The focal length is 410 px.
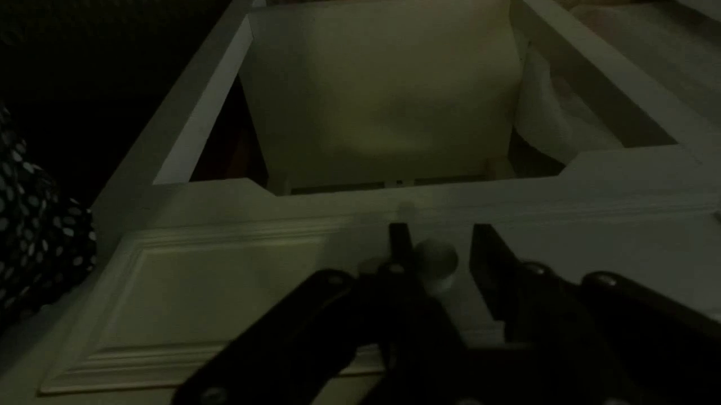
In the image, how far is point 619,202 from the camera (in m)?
0.202

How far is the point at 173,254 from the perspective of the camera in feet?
0.634

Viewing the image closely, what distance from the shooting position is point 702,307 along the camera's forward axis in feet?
0.523

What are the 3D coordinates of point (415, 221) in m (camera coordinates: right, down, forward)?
(0.026, 0.009, 0.202)

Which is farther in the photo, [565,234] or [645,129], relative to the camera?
[645,129]

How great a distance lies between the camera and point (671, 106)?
0.260m

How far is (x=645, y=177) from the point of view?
214 mm

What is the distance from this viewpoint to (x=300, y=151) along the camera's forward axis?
586 millimetres

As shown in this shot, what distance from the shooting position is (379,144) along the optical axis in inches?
22.70

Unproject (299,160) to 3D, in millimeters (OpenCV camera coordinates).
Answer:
(-91, -64, 596)

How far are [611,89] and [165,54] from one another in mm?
586

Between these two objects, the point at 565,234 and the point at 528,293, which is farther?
the point at 565,234

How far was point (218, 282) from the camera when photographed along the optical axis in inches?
7.09

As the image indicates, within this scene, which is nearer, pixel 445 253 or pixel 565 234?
pixel 445 253

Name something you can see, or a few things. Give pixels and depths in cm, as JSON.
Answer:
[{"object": "knob", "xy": [440, 260], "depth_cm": 16.7}]

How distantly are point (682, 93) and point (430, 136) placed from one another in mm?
276

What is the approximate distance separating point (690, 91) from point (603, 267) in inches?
12.43

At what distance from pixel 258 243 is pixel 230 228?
0.018m
